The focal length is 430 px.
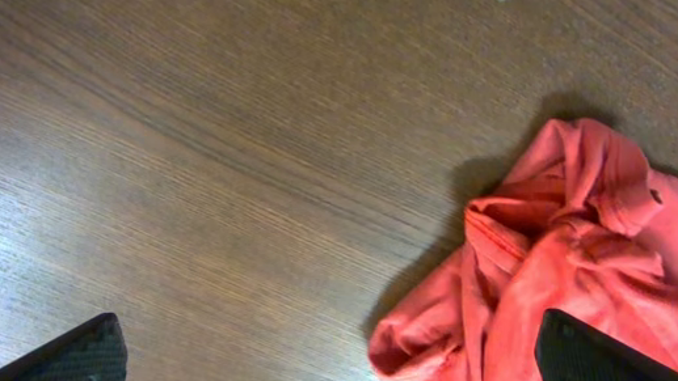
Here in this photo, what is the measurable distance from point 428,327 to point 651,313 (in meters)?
0.12

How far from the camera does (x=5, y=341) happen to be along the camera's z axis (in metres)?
0.28

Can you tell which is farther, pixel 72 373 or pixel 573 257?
pixel 573 257

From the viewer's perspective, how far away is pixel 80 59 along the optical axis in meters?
0.23

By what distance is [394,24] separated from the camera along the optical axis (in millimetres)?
228

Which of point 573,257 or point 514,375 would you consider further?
point 514,375

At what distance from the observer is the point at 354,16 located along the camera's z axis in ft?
0.74

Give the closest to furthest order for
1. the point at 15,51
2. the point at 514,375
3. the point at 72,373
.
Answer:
the point at 72,373, the point at 15,51, the point at 514,375

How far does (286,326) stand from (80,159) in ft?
0.53

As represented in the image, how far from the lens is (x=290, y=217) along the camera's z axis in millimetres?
259

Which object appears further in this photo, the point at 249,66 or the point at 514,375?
the point at 514,375

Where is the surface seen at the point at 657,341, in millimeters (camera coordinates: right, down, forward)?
(183, 87, 245)

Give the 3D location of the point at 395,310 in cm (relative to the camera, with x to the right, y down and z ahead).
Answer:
(3.6, 7.8, 27.7)

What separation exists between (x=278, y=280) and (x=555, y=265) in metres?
0.16

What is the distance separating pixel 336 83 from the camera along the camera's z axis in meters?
0.24

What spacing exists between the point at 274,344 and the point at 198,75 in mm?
179

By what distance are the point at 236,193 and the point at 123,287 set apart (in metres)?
0.10

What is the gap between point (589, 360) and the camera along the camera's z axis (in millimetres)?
78

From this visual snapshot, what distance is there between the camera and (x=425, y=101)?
0.792 ft

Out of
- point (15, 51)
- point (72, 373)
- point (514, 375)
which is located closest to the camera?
point (72, 373)

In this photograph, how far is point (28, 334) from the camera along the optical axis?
0.900ft

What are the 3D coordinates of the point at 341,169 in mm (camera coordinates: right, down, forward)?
(1, -12, 251)

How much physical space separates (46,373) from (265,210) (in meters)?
0.19
